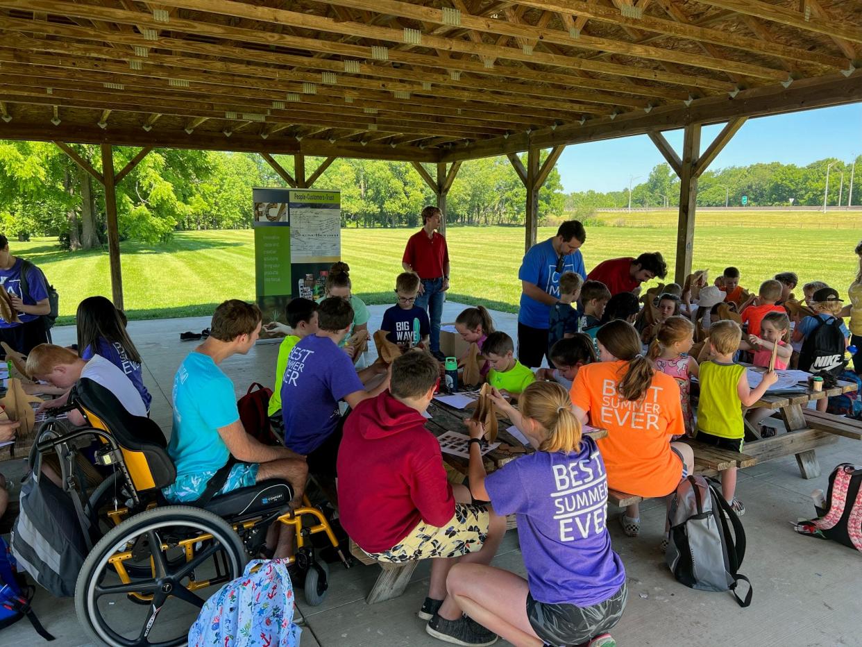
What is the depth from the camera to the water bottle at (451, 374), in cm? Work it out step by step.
Opposite edges: (450, 356), (452, 393)
Real span across the view: about 22.8 cm
Span in pixels = sqrt((452 - 450)^2 + (393 - 356)^2) = 37 px
Focal length: about 600 px
Depth = focal length * real span / span in pixels = 600 * 22.8 / 37 = 369.7 cm
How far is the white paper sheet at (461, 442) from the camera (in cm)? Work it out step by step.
Opposite edges: (437, 437), (492, 450)
Real span across the view: about 27.3 cm
Span in pixels = sqrt((492 - 437)^2 + (450 - 437)^2) = 57 px
Depth = focal length * real span / span in pixels = 600 * 27.3 / 57 = 287.4 cm
